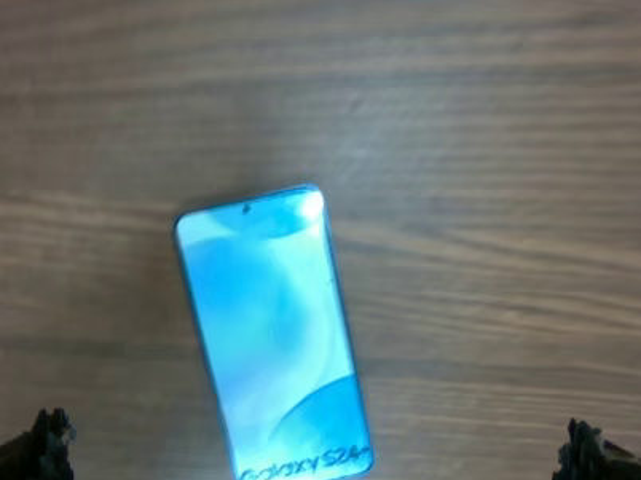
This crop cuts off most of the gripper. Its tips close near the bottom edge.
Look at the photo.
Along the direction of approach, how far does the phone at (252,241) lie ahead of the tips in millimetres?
167

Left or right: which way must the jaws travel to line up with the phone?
left

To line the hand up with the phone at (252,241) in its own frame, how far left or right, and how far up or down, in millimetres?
left: 33, down: 27

